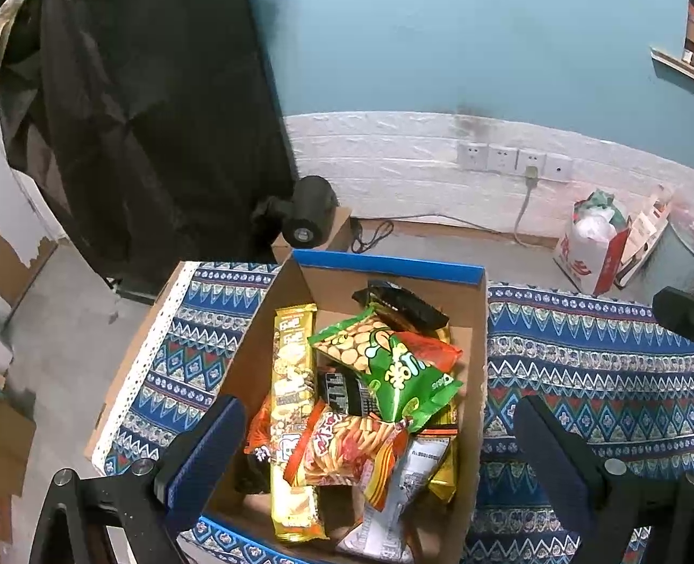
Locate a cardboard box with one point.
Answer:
(474, 370)

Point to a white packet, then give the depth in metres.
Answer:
(396,499), 0.217 metres

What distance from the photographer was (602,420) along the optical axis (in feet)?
0.937

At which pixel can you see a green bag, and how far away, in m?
[391,364], 0.264 m

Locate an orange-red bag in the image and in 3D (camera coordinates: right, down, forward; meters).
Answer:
(431, 351), at (0.083, 0.068, 0.312)

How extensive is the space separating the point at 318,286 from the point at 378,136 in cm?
62.5

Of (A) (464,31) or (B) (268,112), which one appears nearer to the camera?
(A) (464,31)

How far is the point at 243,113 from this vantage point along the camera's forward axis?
711mm

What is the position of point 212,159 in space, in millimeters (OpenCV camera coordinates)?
(-305, -273, 660)

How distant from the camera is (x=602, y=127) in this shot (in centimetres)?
61.1

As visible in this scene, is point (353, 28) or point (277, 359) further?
point (353, 28)

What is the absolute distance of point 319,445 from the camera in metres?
0.216

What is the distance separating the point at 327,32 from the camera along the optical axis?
668mm

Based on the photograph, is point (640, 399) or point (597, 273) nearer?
point (640, 399)

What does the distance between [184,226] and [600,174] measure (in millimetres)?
1089

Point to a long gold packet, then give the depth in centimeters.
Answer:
(292,413), 26.4 centimeters

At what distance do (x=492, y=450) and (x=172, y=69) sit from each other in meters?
0.789

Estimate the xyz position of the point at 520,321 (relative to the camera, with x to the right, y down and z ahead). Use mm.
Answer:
(219, 49, 375)

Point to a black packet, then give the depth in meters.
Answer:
[402,305], 0.320 meters

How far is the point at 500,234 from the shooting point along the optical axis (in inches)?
39.01

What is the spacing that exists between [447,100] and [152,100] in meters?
0.684

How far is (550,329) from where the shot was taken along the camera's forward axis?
36.9 cm

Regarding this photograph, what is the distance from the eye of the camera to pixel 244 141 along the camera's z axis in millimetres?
752
